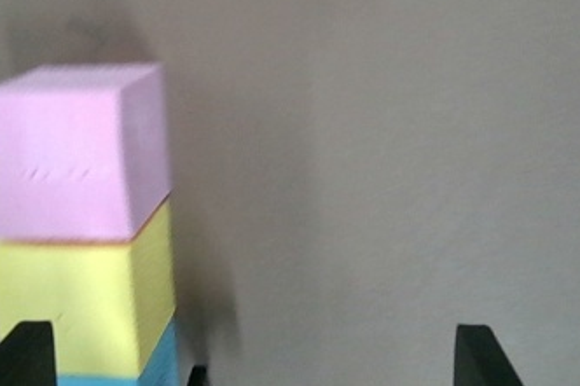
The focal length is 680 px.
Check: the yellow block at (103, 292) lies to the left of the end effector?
Yes.
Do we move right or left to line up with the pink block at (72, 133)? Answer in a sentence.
In this image, the pink block at (72, 133) sits on the gripper's left.
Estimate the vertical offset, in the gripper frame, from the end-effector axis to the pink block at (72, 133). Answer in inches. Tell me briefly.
You'd move 1.7in up.
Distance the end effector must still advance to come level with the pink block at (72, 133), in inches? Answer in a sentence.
The approach depth from the fingertips to the pink block at (72, 133) is about 4.3in.
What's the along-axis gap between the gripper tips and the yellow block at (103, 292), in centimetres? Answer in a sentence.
To be level with the yellow block at (103, 292), the gripper must still advance 11.5cm.
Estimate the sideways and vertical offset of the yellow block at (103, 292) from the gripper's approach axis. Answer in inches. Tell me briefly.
Shift 2.8in left and 1.0in down.
